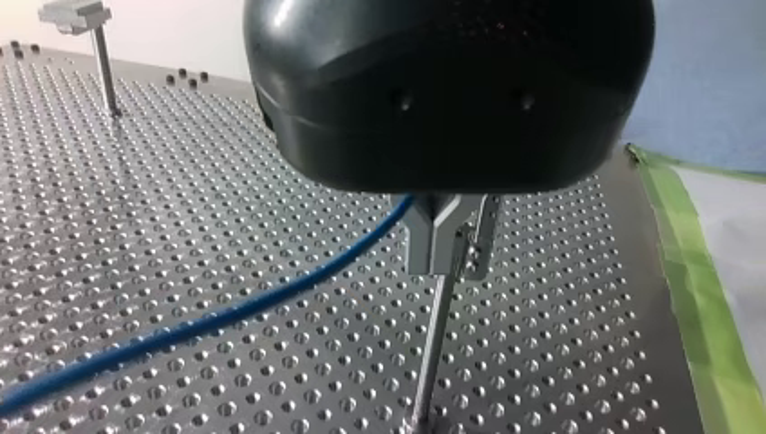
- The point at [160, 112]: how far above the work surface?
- 0.000m.
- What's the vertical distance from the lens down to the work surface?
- 0.244m.
